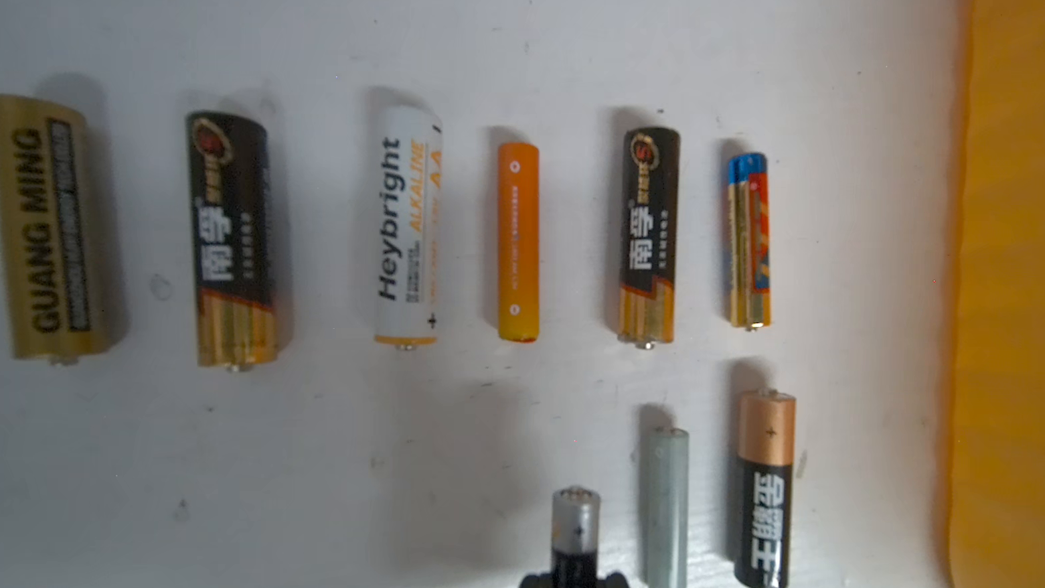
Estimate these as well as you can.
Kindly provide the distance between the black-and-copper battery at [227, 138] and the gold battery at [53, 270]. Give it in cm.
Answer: approximately 4.1 centimetres
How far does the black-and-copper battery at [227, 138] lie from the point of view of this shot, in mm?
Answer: approximately 90 millimetres
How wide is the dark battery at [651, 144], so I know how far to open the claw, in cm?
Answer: approximately 1.3 centimetres
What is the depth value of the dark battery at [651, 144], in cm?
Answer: approximately 10.5 centimetres
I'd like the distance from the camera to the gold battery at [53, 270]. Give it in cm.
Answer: approximately 8.9 centimetres
